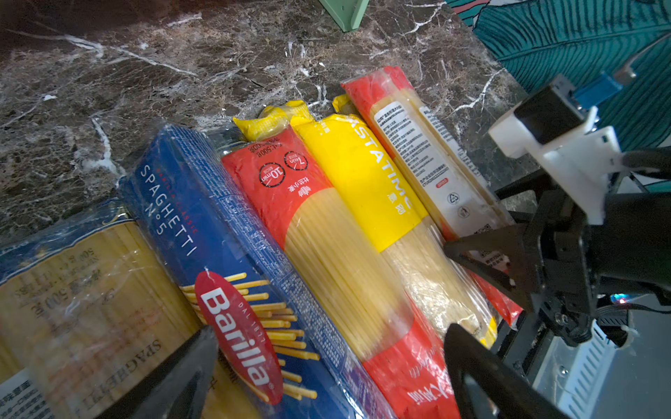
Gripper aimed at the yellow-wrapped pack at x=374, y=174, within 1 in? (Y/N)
N.
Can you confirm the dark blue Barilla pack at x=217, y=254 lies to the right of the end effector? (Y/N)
N.
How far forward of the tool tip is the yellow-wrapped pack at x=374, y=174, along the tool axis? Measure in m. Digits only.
0.163
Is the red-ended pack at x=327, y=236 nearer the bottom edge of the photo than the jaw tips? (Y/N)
N.
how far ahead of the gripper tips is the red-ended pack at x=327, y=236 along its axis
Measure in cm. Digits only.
9.1
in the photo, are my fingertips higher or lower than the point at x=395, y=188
Lower.
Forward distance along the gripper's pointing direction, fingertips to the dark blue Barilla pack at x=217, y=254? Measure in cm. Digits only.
5.8
